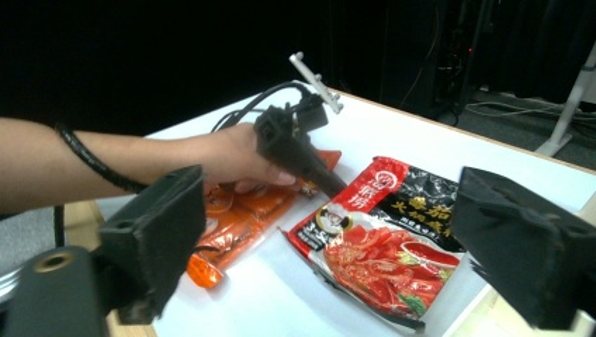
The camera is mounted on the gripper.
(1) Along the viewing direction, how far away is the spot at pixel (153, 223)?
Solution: About 7 cm
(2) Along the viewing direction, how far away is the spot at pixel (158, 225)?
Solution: About 7 cm
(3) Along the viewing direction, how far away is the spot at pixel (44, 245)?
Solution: About 123 cm
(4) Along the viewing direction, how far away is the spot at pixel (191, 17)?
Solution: About 116 cm
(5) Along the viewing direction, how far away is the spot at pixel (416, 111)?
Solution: About 169 cm
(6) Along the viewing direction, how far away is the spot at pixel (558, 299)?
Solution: About 6 cm
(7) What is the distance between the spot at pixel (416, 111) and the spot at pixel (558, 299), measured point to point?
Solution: About 177 cm
